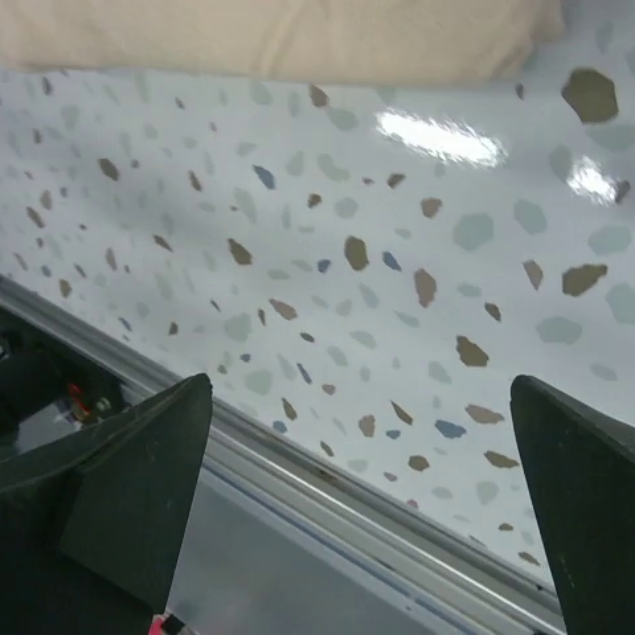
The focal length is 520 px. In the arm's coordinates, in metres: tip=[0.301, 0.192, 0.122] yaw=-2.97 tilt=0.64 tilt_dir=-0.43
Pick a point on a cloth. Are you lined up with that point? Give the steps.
Cloth: at (132, 36)
Going straight down, the gripper lands at: (494, 257)
Offset right in the image: about -0.148 m
Offset up in the image: about 0.087 m
Image right, in the arm's axes = (cos(yaw), sin(yaw)) = (cos(-2.97), sin(-2.97)) = (-0.985, -0.171)
Image up, in the arm's axes = (-sin(yaw), cos(yaw)) = (0.171, -0.985)
Move = offset right * image right + offset up * image up = -0.148 * (-0.985, -0.171) + 0.087 * (0.171, -0.985) = (0.161, -0.060) m
Target = tip + move = (0.301, 0.192) + (0.161, -0.060) = (0.462, 0.132) m
Length of the move = sqrt(0.161^2 + (-0.060)^2) = 0.172 m
Lined up (within 0.02 m)? 0.172 >= 0.02, so no
